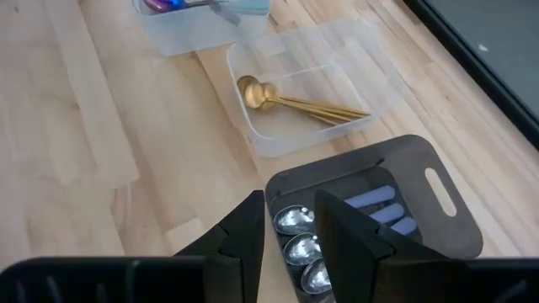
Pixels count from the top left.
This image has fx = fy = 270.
Along the approach axis only, how far from the fingertips to the gold spoons at pixel (290,101)?
Options: 11.6 inches | 6.4 inches
Answer: 11.6 inches
Compute the up-down displacement of the dark tray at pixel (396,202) from the gripper's pointing axis in the gripper frame.
Options: down by 5.2 inches | up by 5.2 inches
Answer: down by 5.2 inches
The silver spoons at pixel (296,245): how do the jaws need to move on all three axes to get there?
Options: left by 0.9 inches, down by 6.2 inches and forward by 6.4 inches | right by 0.9 inches, up by 6.2 inches and forward by 6.4 inches | left by 0.9 inches, up by 6.2 inches and forward by 6.4 inches | right by 0.9 inches, down by 6.2 inches and forward by 6.4 inches
Answer: right by 0.9 inches, down by 6.2 inches and forward by 6.4 inches
am I lined up on the gold spoons at pixel (290,101) to within 0.41 inches
Options: No | Yes
Answer: No
If we only count the gripper's forward direction, how far is the dark tray from the fingertips?
Options: 8.7 inches | 17.2 inches
Answer: 8.7 inches
Camera view: the dark tray left or right of the gripper?
Options: left | right
Answer: right
